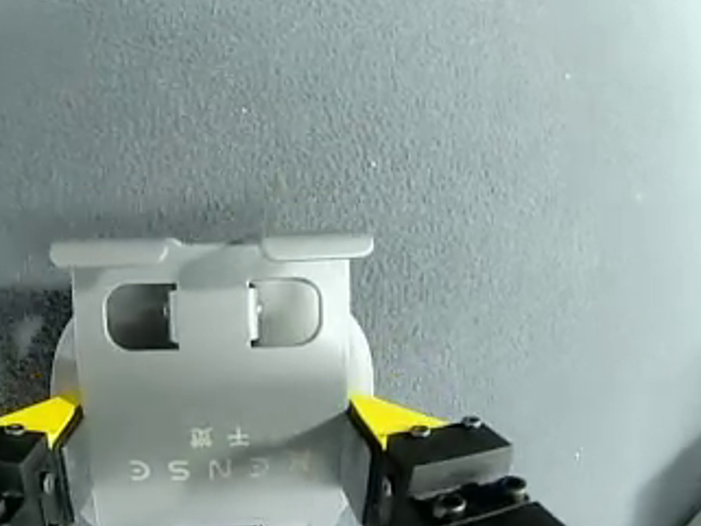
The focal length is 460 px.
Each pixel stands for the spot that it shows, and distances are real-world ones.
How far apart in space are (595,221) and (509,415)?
0.08 metres

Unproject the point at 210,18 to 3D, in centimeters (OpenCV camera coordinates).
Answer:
(-3.7, -7.0, 11.4)

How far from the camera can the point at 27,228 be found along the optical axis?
0.10m

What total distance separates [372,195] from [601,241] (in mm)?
112

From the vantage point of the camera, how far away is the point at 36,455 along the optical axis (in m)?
0.06

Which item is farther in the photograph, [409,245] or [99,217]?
[409,245]

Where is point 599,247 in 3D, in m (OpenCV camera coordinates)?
(0.108, -0.004, 0.177)

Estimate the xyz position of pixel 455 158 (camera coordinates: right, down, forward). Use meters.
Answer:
(0.035, -0.033, 0.146)

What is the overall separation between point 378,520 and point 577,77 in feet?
0.59

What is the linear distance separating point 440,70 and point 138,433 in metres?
0.14

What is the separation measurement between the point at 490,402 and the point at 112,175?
0.479ft

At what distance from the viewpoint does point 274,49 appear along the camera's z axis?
0.400 ft

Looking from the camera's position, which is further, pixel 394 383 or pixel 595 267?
pixel 595 267

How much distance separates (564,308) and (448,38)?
109 mm

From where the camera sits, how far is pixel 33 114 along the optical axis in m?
0.10

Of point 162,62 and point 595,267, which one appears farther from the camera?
point 595,267

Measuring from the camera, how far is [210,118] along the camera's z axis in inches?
4.59

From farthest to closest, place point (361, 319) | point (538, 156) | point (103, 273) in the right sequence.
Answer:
point (538, 156) > point (361, 319) > point (103, 273)

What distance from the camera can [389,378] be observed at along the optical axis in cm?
14.2

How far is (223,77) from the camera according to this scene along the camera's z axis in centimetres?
11.7

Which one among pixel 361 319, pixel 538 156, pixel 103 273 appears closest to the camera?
pixel 103 273

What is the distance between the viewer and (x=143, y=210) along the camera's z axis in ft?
0.37

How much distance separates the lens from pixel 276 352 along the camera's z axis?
0.308 ft
